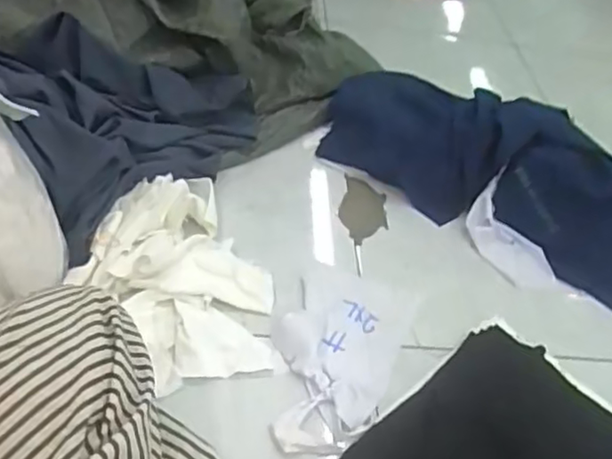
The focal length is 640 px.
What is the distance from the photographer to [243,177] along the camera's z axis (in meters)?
0.866

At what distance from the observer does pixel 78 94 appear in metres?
0.794

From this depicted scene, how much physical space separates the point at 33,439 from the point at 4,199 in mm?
228

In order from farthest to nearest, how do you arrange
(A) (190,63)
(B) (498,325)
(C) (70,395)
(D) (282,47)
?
(D) (282,47) > (A) (190,63) > (B) (498,325) > (C) (70,395)

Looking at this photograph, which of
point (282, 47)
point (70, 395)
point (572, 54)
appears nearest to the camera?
point (70, 395)

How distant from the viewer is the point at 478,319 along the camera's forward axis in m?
0.727

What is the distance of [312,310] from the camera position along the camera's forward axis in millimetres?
704

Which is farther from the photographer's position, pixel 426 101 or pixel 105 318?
pixel 426 101

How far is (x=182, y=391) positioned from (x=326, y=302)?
0.629ft

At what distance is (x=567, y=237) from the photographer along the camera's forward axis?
822 mm

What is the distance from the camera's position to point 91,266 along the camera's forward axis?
0.679 metres

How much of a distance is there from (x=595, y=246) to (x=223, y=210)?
475 mm

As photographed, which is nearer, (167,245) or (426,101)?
(167,245)

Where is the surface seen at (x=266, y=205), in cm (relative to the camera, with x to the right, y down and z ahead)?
(-5.2, -3.1, 83.3)

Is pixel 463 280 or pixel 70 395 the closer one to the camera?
pixel 70 395

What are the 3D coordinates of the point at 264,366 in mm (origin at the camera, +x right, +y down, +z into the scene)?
(-42, 139, 646)

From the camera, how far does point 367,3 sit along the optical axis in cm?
136.4

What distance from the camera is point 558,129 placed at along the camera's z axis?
834mm

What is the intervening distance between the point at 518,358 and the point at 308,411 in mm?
244

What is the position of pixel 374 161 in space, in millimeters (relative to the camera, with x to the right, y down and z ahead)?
(98, -96, 901)

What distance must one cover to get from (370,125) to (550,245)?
302mm

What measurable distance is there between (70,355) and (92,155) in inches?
12.92

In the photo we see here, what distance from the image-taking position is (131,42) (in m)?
0.893
